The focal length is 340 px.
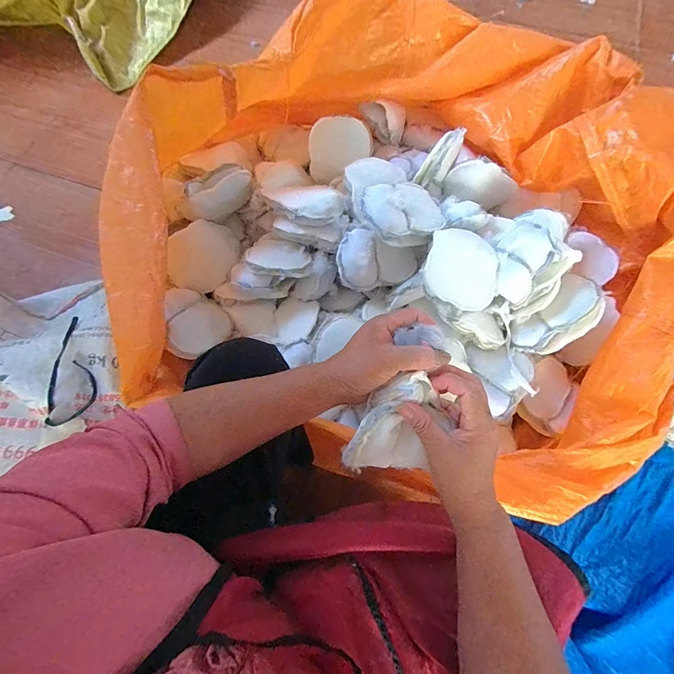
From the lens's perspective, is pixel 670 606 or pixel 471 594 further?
pixel 670 606

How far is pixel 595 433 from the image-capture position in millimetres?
611

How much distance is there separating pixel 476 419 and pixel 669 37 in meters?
1.775

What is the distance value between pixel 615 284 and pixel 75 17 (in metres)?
1.776

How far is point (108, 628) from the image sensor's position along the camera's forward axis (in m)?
0.186

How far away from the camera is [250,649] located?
236 millimetres

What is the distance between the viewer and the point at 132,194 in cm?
60.2

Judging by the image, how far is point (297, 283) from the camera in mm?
788

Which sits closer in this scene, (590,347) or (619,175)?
(619,175)

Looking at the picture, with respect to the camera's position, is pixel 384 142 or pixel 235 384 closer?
pixel 235 384

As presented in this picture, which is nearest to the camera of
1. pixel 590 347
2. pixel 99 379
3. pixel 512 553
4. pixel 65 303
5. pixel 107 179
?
pixel 512 553

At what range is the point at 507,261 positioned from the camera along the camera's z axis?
0.642m

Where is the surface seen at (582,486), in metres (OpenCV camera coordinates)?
(0.415, 0.254, 0.570)

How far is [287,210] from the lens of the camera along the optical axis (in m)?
0.677

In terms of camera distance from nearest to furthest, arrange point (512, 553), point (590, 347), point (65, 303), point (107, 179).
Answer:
point (512, 553)
point (107, 179)
point (590, 347)
point (65, 303)

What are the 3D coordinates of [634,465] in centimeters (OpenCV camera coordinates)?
(53.8, 23.3, 61.0)

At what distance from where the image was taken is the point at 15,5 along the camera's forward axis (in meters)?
1.140

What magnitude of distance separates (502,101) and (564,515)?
0.834m

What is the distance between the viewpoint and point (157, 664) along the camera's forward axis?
0.599 ft

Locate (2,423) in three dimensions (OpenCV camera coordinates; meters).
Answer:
(-0.640, 0.165, 0.647)

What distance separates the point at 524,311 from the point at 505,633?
557 millimetres

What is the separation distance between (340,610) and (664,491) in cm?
77.8

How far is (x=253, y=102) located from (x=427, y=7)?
0.478 meters
